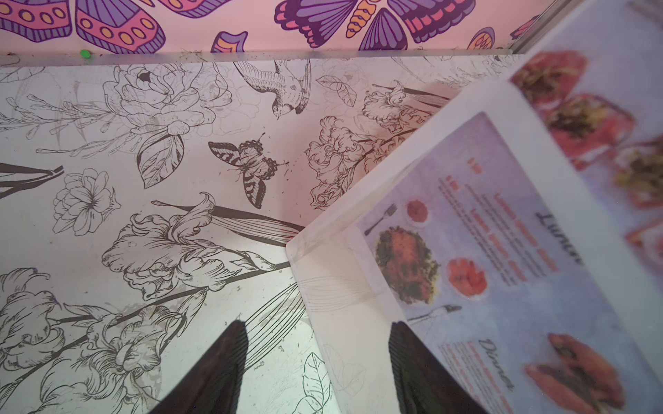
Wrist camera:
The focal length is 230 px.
Question: Next: depth of pixel 233,189 minus depth of pixel 578,275. Answer in millimetres.
Answer: 194 mm.

Question: Is pixel 134,56 or is pixel 573,176 the farther one from the camera?
Answer: Pixel 134,56.

Question: How far is pixel 288,401 from me, looking through this camera (millimetres)?
Answer: 214 mm.

